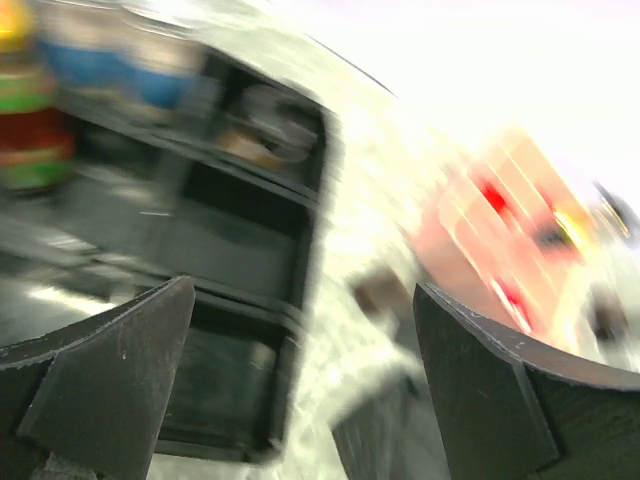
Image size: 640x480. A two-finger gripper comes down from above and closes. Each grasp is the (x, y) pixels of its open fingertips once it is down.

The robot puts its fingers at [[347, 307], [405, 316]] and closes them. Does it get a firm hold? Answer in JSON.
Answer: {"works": false, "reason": "slips"}

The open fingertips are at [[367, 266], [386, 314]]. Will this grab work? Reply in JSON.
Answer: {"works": true}

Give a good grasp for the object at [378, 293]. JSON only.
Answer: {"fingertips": [[364, 265], [381, 318]]}

